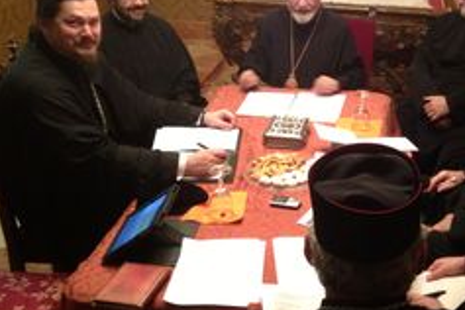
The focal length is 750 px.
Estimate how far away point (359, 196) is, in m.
1.242
